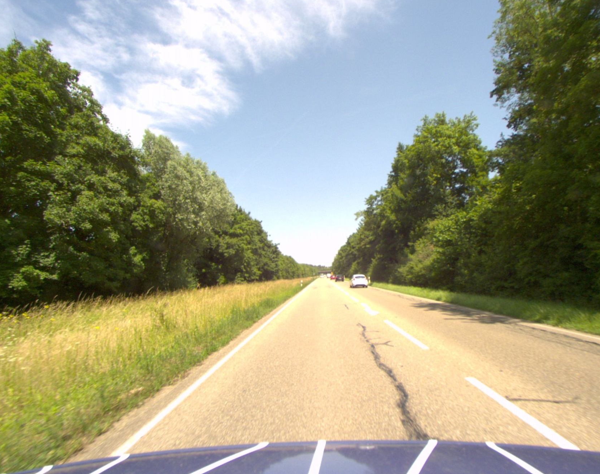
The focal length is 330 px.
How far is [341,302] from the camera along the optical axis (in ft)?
59.9

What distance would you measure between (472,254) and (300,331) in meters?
16.9

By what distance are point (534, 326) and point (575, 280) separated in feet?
21.7

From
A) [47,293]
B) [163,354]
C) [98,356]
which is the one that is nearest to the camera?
[98,356]

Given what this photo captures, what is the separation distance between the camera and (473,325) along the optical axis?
9.17 m

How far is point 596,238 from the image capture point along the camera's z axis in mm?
11214

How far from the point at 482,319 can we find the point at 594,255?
5.40 meters

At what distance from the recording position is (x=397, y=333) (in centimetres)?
845

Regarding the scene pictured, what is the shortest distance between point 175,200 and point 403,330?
26.3 meters

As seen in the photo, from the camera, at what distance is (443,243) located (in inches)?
965

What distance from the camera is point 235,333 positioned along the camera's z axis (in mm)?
8982

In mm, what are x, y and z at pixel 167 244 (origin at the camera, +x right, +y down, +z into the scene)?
(-12659, 836, 33031)

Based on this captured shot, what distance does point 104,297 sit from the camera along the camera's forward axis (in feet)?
99.9

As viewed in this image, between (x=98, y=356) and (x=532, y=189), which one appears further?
(x=532, y=189)

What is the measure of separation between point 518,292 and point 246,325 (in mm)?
14144

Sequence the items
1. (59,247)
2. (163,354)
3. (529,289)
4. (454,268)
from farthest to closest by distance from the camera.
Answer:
(454,268), (59,247), (529,289), (163,354)

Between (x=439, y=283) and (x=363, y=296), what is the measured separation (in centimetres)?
752

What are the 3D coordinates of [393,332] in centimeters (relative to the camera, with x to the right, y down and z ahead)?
(258, 261, 854)

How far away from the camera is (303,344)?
7.71 metres

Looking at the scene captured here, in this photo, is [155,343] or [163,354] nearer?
[163,354]

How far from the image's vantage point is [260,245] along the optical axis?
222 ft

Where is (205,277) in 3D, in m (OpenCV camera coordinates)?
(-15.34, 6.85, 55.15)

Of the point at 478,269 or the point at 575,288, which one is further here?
the point at 478,269
